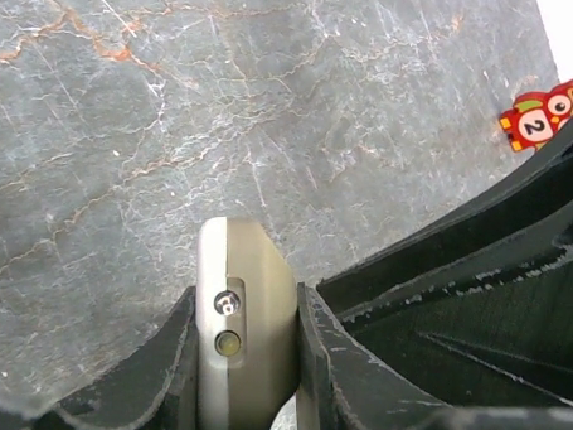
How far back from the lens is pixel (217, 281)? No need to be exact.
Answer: It's 11cm away.
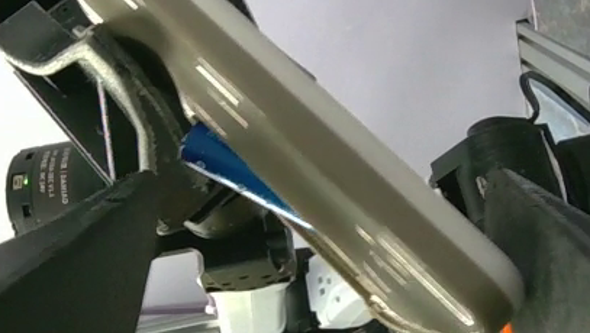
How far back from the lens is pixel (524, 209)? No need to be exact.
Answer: It's 12cm away.
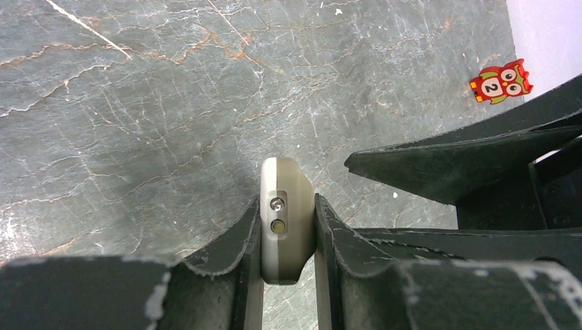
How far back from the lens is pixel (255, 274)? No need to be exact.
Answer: It's 9cm away.
